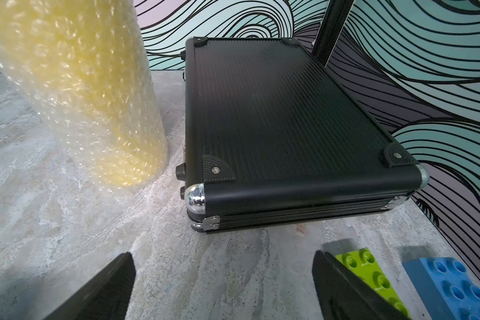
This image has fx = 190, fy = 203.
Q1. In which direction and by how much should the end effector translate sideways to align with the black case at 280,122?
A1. Should be 6.0 centimeters right.

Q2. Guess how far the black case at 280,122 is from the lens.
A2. About 19.0 centimeters from the camera.

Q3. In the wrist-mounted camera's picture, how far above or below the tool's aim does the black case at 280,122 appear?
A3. Estimate: 3.2 centimeters up.

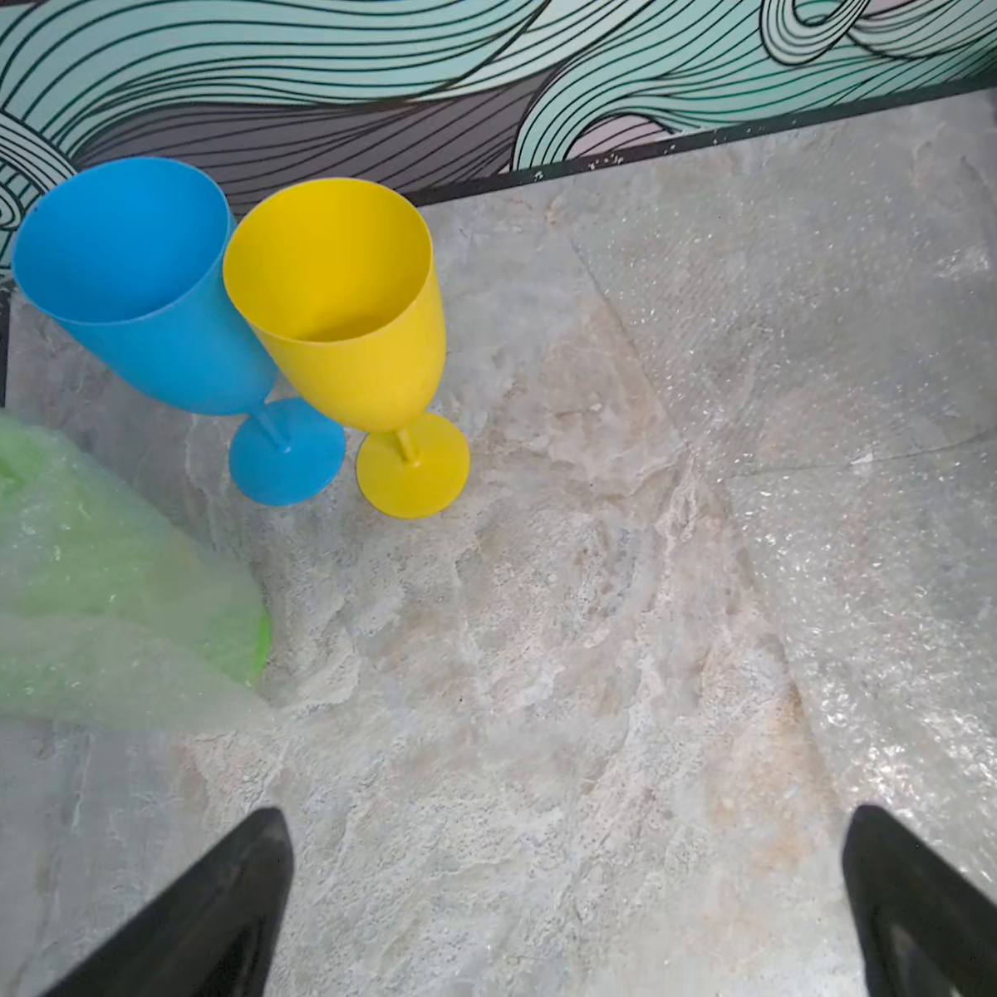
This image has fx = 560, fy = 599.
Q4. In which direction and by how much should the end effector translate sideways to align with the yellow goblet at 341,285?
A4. Should be 11.1 centimeters left.

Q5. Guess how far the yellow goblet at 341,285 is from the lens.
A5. About 27.6 centimeters from the camera.

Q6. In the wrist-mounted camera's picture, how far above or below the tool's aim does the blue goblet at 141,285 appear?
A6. Estimate: 5.6 centimeters up.

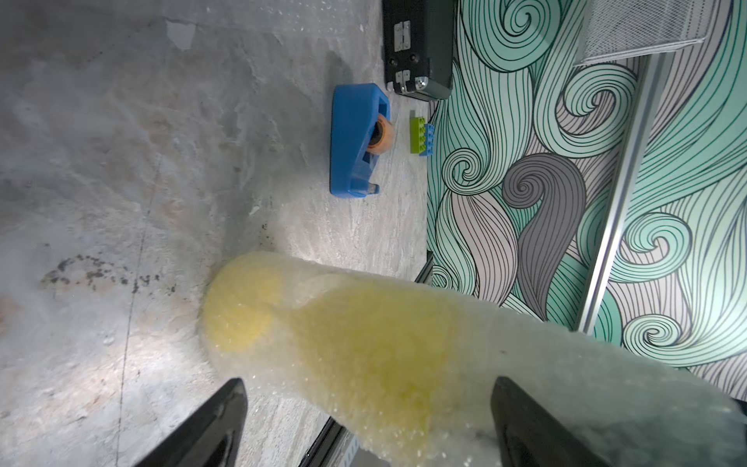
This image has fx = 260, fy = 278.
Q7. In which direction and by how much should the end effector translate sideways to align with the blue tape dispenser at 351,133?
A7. Should be 1.9 centimeters left.

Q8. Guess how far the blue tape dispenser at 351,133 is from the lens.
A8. About 29.4 centimeters from the camera.

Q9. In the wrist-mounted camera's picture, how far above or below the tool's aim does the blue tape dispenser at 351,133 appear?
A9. Estimate: 5.3 centimeters up.

